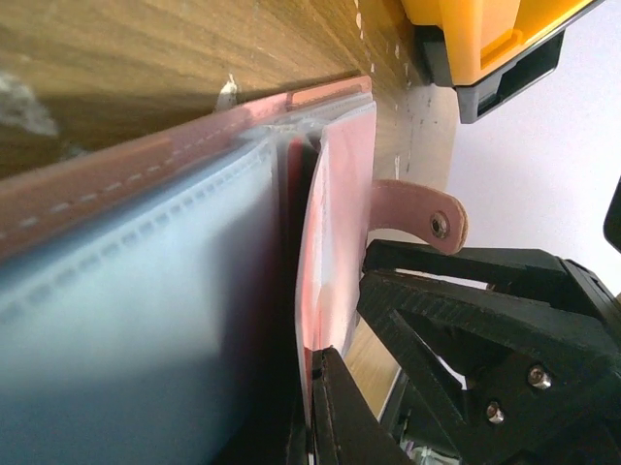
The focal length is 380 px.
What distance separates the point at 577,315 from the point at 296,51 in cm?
12.0

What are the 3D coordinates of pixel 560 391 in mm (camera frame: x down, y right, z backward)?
(47, 76, -114)

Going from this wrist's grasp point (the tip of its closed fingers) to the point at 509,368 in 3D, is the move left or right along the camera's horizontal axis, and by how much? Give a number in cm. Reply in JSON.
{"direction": "right", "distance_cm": 6.8}

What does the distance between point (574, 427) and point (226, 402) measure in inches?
4.39

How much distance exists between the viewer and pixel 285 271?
0.091 metres

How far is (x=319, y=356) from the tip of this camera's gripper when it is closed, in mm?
9

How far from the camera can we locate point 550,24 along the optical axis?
6.10 inches

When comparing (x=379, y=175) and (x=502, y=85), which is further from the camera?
(x=502, y=85)

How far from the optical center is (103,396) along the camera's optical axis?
0.155ft

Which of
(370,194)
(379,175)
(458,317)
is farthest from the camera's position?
(379,175)

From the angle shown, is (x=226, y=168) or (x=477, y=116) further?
(x=477, y=116)

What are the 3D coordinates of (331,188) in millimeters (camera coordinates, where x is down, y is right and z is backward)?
(-14, 6, -107)

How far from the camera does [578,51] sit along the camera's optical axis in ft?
1.767

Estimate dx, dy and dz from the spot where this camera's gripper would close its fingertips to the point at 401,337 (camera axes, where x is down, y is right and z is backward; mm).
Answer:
(2, 32, -41)

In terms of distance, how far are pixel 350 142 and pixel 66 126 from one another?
81 mm

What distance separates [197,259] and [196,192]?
1.1cm

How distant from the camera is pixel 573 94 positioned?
547 millimetres

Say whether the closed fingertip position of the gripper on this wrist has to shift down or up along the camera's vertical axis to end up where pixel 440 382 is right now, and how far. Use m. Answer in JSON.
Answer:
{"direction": "down", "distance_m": 0.018}

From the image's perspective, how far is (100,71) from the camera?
0.044 m

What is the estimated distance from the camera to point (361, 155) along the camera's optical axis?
0.123 meters

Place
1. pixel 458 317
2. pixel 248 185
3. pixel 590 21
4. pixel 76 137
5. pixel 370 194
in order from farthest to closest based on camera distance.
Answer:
pixel 590 21 → pixel 370 194 → pixel 458 317 → pixel 248 185 → pixel 76 137

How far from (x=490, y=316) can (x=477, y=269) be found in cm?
3.9

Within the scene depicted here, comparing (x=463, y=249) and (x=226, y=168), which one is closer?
(x=226, y=168)

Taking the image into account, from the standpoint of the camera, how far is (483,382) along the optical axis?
0.140m

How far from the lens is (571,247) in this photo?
0.579 meters

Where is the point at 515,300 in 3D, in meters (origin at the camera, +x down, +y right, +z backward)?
(0.021, 0.068, -0.125)

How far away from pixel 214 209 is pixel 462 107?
211 mm
